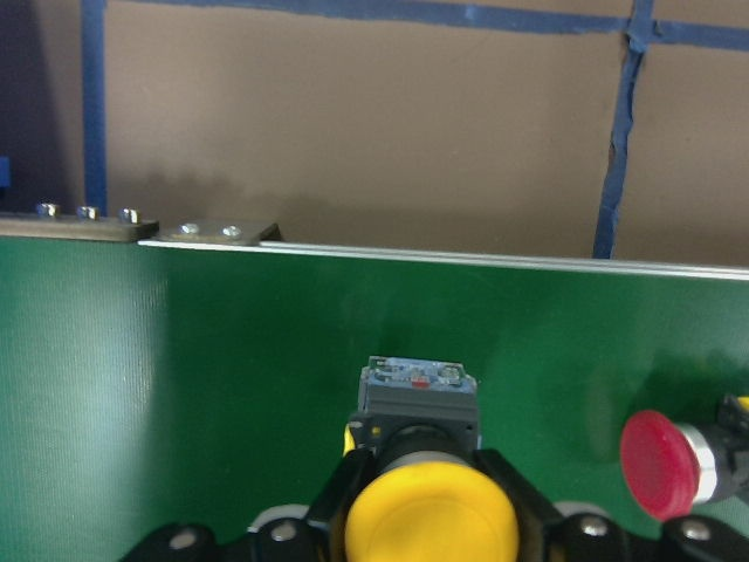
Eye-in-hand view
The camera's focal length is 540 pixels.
How far to the side of the end effector does the yellow cap at (x=442, y=512) lie, in m? Positive means right.
+0.002
